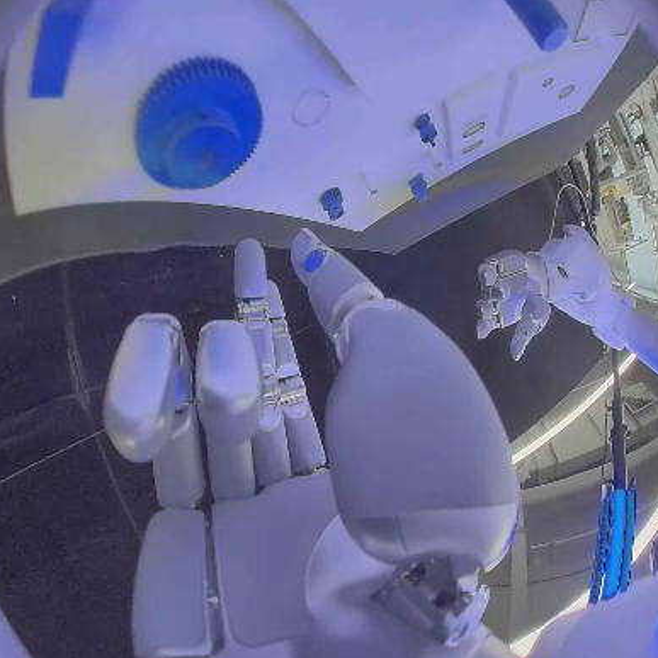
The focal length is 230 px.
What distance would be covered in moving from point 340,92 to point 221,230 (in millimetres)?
133

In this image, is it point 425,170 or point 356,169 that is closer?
point 356,169

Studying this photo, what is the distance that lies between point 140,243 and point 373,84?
181 mm

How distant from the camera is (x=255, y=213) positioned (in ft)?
0.613

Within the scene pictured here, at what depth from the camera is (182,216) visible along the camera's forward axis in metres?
0.140

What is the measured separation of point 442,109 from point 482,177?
27.2 centimetres

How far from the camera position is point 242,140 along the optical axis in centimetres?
9.0

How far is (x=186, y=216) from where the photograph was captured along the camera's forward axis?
0.463ft

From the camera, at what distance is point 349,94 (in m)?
0.109

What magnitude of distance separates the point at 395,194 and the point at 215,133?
0.258m

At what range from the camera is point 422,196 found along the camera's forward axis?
0.825 ft

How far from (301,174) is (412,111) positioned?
0.095 meters

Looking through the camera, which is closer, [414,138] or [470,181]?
[414,138]

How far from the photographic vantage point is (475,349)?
37.56 inches

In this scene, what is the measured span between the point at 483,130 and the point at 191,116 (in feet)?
0.830

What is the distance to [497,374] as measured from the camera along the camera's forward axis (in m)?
0.959

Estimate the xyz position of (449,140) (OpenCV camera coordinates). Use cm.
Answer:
(12.0, -15.2, 18.2)

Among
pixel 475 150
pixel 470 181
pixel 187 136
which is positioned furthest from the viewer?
pixel 470 181

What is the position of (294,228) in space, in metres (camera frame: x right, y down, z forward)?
(-0.039, -0.093, 0.255)

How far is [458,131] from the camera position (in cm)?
16.5

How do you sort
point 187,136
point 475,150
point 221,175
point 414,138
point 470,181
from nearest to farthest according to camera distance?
1. point 187,136
2. point 221,175
3. point 414,138
4. point 475,150
5. point 470,181

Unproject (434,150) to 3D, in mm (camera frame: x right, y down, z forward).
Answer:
(111, -152, 201)

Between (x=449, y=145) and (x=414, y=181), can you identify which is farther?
(x=414, y=181)
